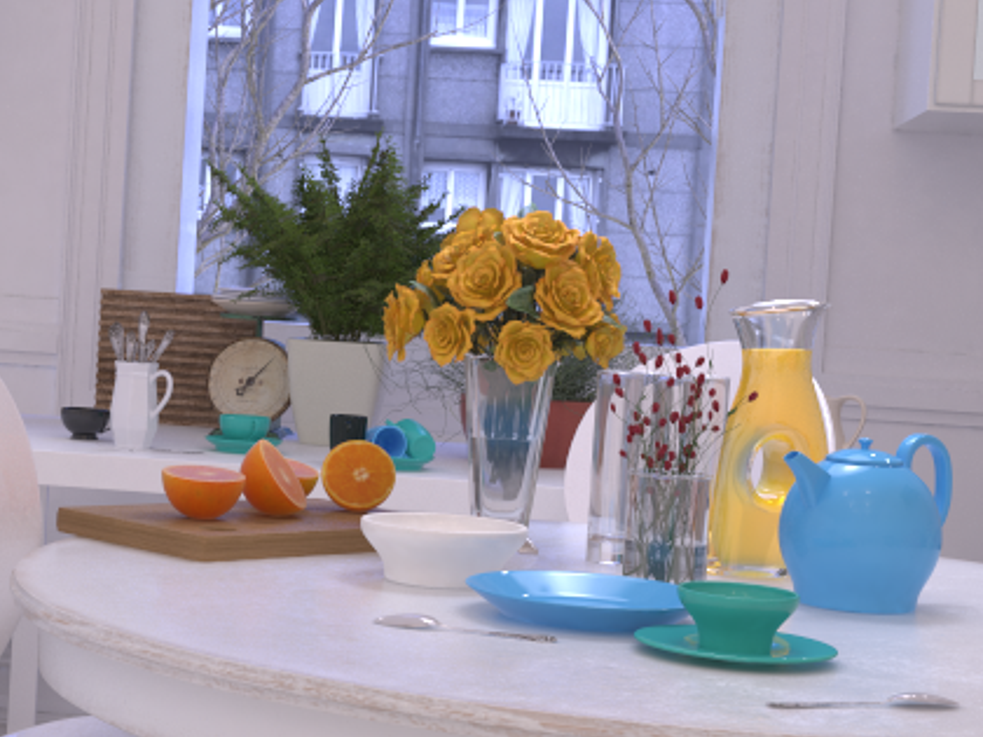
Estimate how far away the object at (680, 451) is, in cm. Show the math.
Endpoints: (680, 347), (680, 582)
Actual size ≈ 20.6 cm
Apparent size = 582 − 347 = 235 px
Focal length ≈ 2080 px
Depth = focal length × actual size ÷ apparent size = 2080 × 20.6 ÷ 235 = 182.3 cm
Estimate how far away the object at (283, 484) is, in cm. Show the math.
Endpoints: (162, 482), (395, 474)
Actual size ≈ 23.2 cm
Apparent size = √((395 − 162)² + (482 − 474)²) = 233 px
Depth = focal length × actual size ÷ apparent size = 2080 × 23.2 ÷ 233 = 207.1 cm
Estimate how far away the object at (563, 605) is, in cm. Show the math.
Endpoints: (469, 588), (678, 598)
Actual size ≈ 16.7 cm
Apparent size = √((678 − 469)² + (598 − 588)²) = 209 px
Depth = focal length × actual size ÷ apparent size = 2080 × 16.7 ÷ 209 = 166.2 cm
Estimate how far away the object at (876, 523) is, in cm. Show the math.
Endpoints: (867, 440), (868, 613)
Actual size ≈ 15.3 cm
Apparent size = √((868 − 867)² + (613 − 440)²) = 173 px
Depth = focal length × actual size ÷ apparent size = 2080 × 15.3 ÷ 173 = 184.0 cm
